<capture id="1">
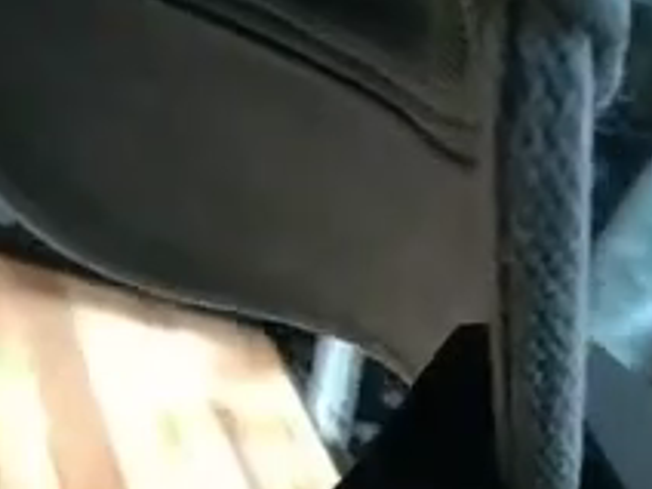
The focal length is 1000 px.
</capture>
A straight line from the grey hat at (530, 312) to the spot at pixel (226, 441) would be 61 cm long.
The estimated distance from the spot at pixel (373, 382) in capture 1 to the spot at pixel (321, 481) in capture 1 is 19 cm.
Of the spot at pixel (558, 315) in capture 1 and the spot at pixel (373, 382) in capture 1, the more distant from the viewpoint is the spot at pixel (373, 382) in capture 1.
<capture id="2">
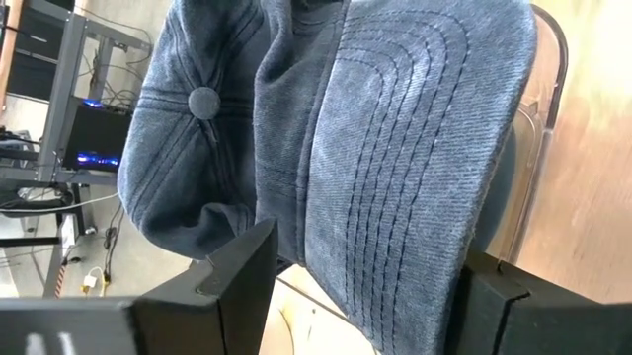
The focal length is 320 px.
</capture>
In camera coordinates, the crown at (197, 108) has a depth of 18 cm.
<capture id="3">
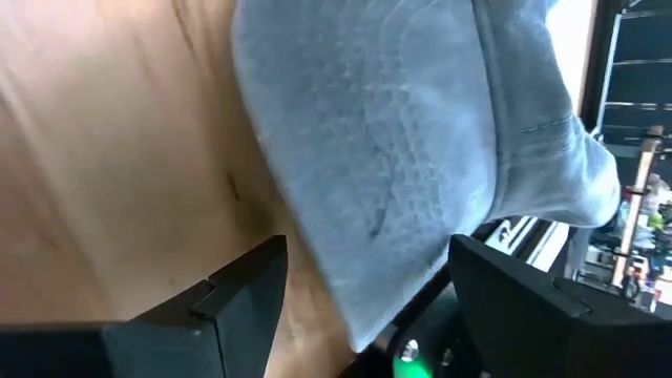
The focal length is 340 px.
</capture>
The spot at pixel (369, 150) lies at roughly 11 cm from the camera.
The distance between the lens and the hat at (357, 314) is 12 cm.
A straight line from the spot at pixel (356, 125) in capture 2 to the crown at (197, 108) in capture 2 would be 11 cm long.
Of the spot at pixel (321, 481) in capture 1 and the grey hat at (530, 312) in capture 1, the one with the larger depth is the spot at pixel (321, 481) in capture 1.
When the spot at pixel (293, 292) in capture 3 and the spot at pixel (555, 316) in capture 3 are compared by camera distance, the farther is the spot at pixel (293, 292) in capture 3.
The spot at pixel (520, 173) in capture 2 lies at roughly 21 cm from the camera.
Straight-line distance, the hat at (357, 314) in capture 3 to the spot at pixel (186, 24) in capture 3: 10 cm.
